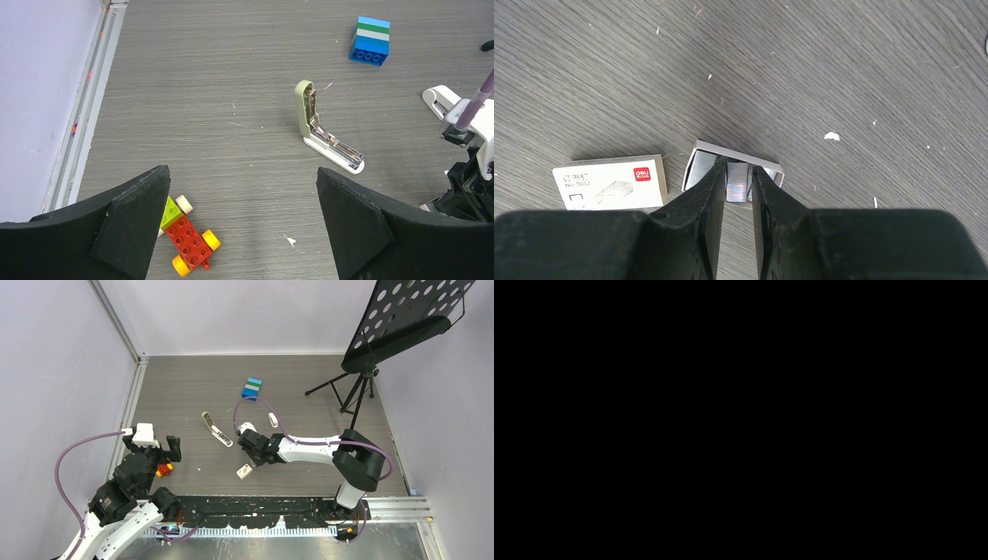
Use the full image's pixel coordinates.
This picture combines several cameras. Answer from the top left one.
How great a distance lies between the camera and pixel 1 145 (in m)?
0.353

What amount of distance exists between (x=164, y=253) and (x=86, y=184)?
0.551 ft

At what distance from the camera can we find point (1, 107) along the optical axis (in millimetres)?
358

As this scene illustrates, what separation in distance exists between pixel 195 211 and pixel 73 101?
360 mm

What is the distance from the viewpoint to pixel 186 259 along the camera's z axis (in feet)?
1.042

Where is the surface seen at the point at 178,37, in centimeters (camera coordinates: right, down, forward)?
(-14.6, -22.0, 53.4)

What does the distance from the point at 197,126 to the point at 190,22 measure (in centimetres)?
26.8

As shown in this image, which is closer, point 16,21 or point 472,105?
point 472,105

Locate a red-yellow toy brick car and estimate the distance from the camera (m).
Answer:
[186,242], 0.328 m

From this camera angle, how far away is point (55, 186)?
1.397 feet

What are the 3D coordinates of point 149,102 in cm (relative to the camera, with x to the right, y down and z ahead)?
(-17.9, -6.9, 45.9)

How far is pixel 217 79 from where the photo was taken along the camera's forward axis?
1.585 ft

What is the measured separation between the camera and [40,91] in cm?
42.6

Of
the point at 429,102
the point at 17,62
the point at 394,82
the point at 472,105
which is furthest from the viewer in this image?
the point at 394,82

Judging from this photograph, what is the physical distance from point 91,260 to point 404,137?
1.568 ft

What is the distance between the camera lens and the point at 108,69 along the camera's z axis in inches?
19.50

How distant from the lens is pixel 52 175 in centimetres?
44.2

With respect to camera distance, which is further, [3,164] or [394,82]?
[394,82]
